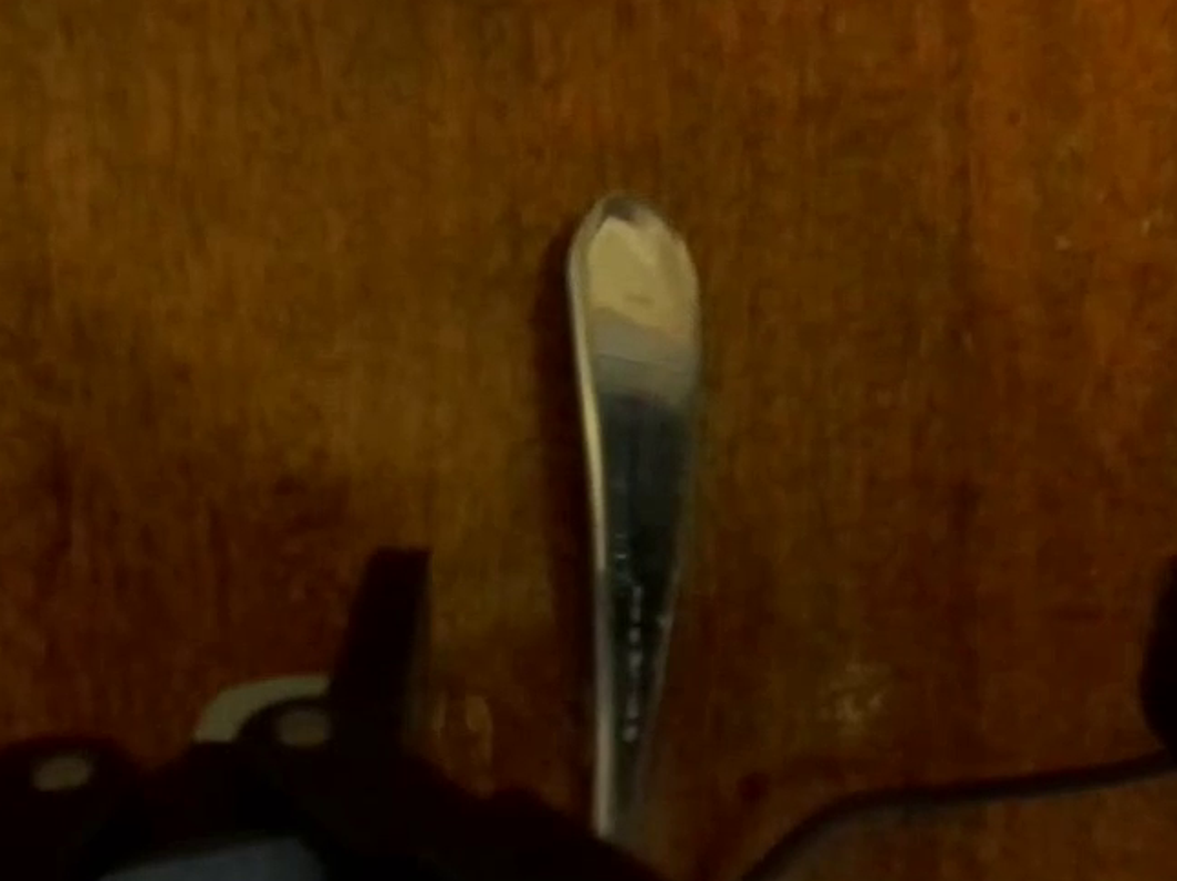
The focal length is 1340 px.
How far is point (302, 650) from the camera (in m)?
0.178
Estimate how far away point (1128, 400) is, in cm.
22.4
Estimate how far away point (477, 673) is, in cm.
18.5
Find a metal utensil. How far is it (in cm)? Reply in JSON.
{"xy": [634, 290], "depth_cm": 18.8}
